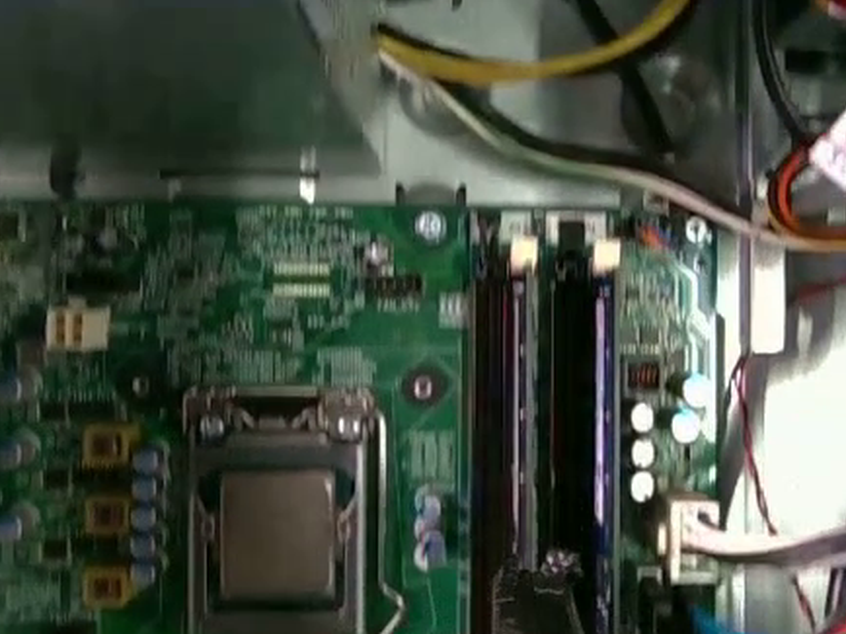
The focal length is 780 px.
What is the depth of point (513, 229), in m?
0.209
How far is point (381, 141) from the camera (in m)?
0.206
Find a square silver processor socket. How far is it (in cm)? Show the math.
Position in the image: (277, 514)
Opposite edges: (277, 471), (277, 601)
Size in pixels = 601 - 471 = 130 px
Physical size ~ 3.4 cm
Distance = focal length * physical size / size in pixels = 780 * 3.4 / 130 = 20.4 cm
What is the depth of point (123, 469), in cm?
20.2
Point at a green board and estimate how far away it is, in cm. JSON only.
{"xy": [182, 297], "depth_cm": 20.7}
